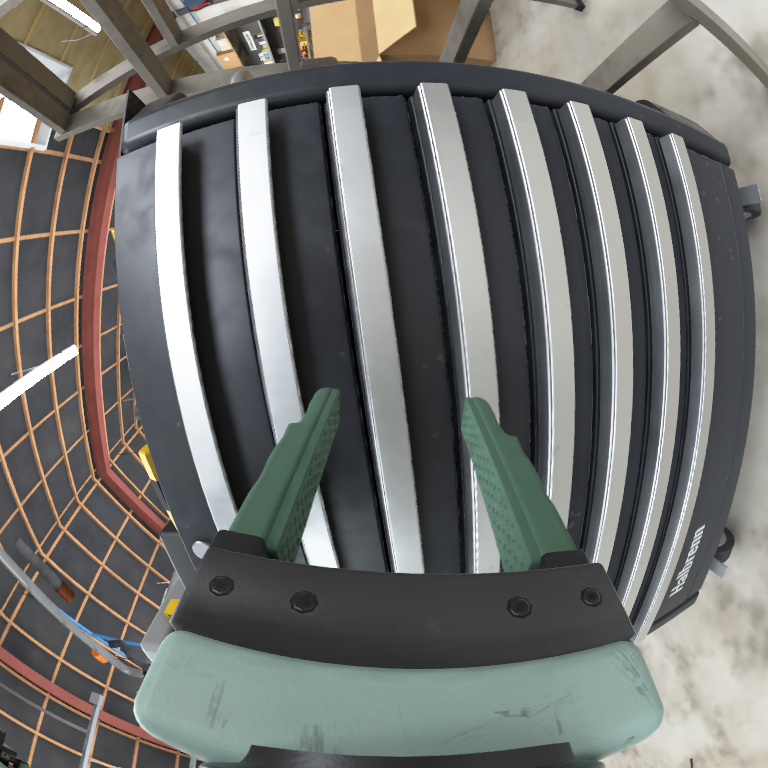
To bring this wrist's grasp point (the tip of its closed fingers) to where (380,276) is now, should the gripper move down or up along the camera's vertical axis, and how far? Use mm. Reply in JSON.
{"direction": "up", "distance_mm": 84}

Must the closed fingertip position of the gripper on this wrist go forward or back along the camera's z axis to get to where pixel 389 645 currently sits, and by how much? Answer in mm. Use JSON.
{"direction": "back", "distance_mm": 125}

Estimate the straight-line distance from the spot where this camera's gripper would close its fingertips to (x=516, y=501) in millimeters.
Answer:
84

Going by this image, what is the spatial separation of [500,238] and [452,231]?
5.4 cm

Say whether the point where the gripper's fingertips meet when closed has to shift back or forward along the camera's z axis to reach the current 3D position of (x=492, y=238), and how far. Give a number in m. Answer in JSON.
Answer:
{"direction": "forward", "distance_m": 0.085}

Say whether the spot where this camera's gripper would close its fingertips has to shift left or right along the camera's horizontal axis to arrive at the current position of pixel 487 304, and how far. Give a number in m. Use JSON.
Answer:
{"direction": "right", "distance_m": 0.065}

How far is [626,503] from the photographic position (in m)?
0.32

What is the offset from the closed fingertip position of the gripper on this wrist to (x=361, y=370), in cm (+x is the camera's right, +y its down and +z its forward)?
(-2.5, -2.2, 9.5)

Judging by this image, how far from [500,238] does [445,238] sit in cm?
5.5

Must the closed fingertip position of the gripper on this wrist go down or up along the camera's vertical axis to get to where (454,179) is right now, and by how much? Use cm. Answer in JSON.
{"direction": "up", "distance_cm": 15.9}

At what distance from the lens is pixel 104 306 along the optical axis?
4.31 m

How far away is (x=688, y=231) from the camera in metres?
0.25

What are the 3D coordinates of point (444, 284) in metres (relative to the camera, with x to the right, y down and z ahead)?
(0.046, -0.076, 0.256)

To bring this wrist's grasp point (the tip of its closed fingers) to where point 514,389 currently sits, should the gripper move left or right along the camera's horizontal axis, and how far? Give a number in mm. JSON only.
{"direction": "right", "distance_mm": 99}

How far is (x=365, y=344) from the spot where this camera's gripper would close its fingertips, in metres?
0.08

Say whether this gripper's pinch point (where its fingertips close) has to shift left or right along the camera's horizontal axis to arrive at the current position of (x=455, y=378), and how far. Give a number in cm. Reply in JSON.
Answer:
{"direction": "right", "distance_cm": 4.7}

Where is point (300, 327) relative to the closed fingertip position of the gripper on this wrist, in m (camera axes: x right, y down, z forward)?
(-0.070, -0.054, 0.083)

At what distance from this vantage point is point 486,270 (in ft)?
0.84

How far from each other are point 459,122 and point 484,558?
377 mm

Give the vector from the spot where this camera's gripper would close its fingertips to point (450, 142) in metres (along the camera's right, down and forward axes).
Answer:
(0.040, -0.190, 0.045)
